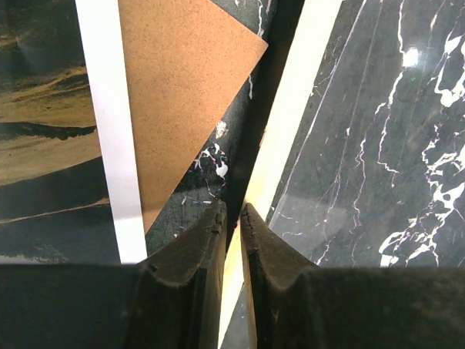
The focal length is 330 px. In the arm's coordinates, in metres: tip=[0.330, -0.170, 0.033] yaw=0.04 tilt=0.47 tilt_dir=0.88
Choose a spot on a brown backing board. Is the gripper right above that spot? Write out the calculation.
Brown backing board: at (192, 52)
Spot straight below the gripper: (220, 185)
Offset right in the picture ≈ -0.010 m
Offset up in the picture ≈ 0.065 m
Picture right, in the arm's axes = (cos(yaw), sin(yaw)) = (cos(0.04), sin(0.04)) = (0.999, 0.040)
Picture up, in the arm's axes = (-sin(yaw), cos(yaw)) = (-0.040, 0.999)
Move = offset right × picture right + offset up × picture up = -0.010 × (0.999, 0.040) + 0.065 × (-0.040, 0.999) = (-0.013, 0.065) m
Goal = tip + move = (0.330, -0.170) + (-0.013, 0.065) = (0.317, -0.105) m
Length of the move = √((-0.013)² + 0.065²) = 0.066 m
Lined up (within 0.02 m)? 0.066 ≥ 0.02, so no
